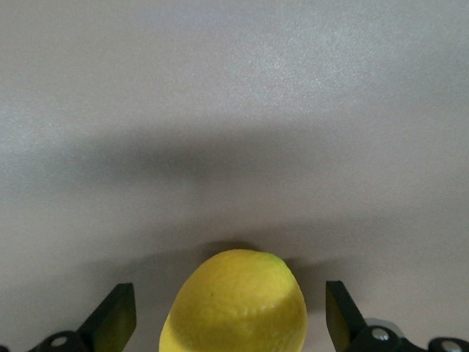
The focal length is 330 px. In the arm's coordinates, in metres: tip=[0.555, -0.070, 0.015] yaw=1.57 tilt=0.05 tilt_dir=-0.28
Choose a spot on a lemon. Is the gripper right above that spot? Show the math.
Lemon: at (238, 313)
Spot straight below the gripper: (231, 286)
Offset right in the image ≈ 0.005 m
Offset up in the image ≈ 0.004 m
Image right, in the arm's axes = (cos(yaw), sin(yaw)) = (cos(1.57), sin(1.57)) = (0.001, 1.000)
Image up, in the arm's axes = (-sin(yaw), cos(yaw)) = (-1.000, 0.001)
Move = offset right · image right + offset up · image up = 0.005 · (0.001, 1.000) + 0.004 · (-1.000, 0.001) = (-0.004, 0.005) m
New position = tip + move = (0.555, -0.070) + (-0.004, 0.005) = (0.551, -0.065) m
Distance to move = √((-0.004)² + 0.005²) = 0.006 m
Lined up (within 0.02 m)? 0.006 < 0.02, so yes
